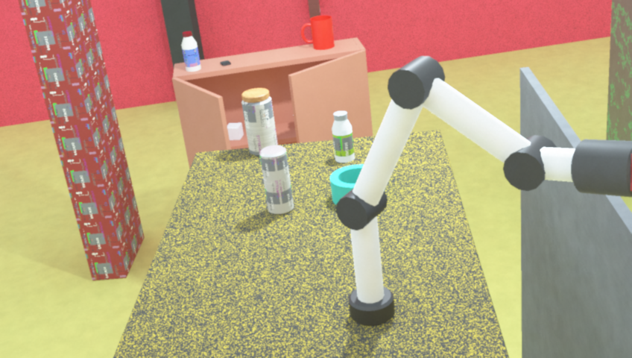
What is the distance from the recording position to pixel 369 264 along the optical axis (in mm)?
1227

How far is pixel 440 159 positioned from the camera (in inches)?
70.73

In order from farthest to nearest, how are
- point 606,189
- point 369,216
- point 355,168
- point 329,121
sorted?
point 329,121, point 355,168, point 369,216, point 606,189

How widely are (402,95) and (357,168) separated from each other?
25.40 inches

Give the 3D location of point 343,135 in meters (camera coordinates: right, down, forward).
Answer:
(0.061, -0.098, 1.813)

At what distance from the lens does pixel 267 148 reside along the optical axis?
161.7cm

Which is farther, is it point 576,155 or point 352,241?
point 352,241

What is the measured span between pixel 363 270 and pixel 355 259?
2.0 cm

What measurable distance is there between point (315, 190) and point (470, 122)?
71.6 cm

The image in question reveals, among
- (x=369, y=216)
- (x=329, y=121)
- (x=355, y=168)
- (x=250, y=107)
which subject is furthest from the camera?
(x=329, y=121)

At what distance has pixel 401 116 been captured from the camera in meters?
1.08

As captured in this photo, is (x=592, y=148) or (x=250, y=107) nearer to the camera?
(x=592, y=148)

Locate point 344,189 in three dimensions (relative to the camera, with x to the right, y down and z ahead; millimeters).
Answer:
(57, 20, 1616)

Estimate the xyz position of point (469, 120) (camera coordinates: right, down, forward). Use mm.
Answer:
(197, -75, 1045)

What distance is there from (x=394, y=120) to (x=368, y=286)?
292 millimetres

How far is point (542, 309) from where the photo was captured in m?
1.88

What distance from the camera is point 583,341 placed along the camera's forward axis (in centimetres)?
151.5

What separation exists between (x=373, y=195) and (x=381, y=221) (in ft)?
1.34

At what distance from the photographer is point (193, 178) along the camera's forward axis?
1.85 meters

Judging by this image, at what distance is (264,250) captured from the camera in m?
1.51

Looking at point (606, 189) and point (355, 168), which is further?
point (355, 168)

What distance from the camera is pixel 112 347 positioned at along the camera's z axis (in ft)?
9.12

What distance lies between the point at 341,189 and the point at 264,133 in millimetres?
352
